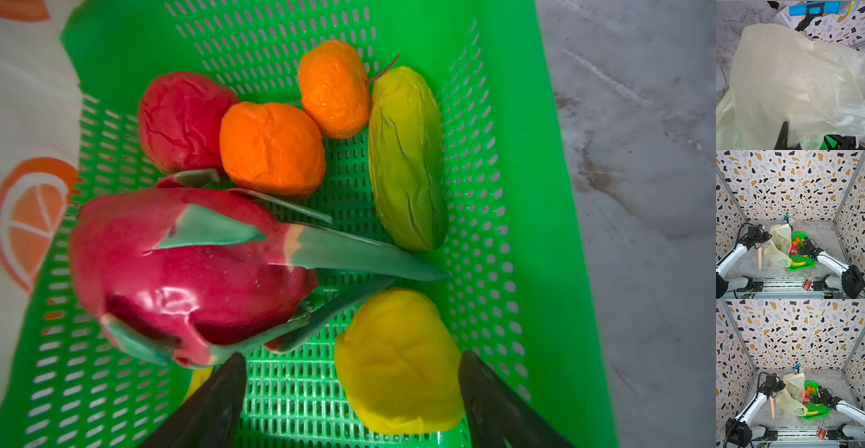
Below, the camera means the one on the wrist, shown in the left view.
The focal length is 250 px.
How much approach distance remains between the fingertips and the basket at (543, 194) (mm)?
roughly 25 mm

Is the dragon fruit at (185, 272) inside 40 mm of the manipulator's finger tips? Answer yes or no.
no

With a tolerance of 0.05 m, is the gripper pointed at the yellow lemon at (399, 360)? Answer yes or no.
yes

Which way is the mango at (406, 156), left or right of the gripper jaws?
right

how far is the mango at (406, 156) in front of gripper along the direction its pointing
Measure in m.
roughly 0.083 m

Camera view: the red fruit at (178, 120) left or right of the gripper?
left

